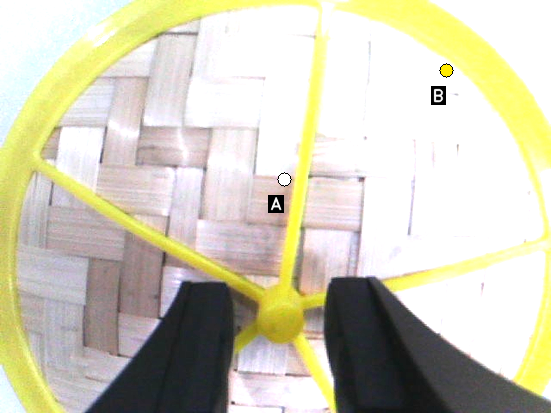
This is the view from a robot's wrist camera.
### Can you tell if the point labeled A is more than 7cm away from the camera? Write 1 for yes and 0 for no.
1

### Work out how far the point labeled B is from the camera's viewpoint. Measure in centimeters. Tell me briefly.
Around 14.4cm.

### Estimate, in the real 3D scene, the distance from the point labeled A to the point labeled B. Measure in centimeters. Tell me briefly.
~6.7cm

